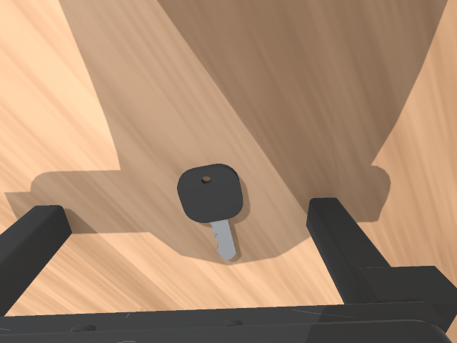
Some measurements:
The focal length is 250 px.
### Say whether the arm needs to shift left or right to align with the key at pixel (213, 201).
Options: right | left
right

